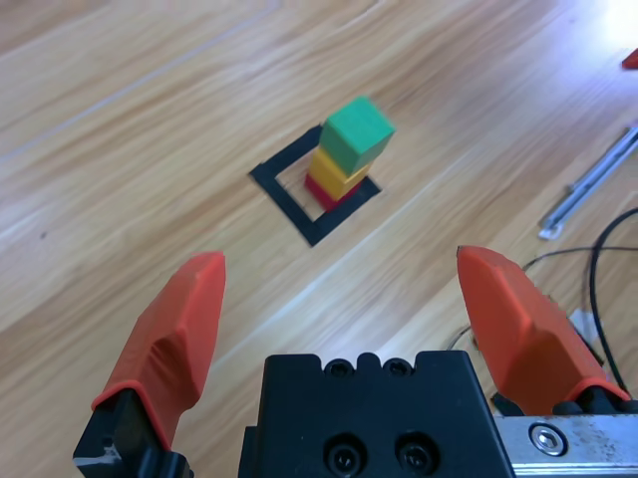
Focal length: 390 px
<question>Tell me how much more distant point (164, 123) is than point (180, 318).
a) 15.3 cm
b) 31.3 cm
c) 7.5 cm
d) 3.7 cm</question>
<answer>b)</answer>
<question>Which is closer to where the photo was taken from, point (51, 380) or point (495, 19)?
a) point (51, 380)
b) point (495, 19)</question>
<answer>a)</answer>
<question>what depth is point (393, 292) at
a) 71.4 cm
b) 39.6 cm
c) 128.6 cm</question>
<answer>b)</answer>
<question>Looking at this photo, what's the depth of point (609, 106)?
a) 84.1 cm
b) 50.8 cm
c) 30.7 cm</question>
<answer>b)</answer>
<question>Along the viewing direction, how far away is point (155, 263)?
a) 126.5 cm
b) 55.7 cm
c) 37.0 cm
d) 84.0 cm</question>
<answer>c)</answer>
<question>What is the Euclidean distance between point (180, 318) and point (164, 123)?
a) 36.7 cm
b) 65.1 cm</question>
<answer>a)</answer>
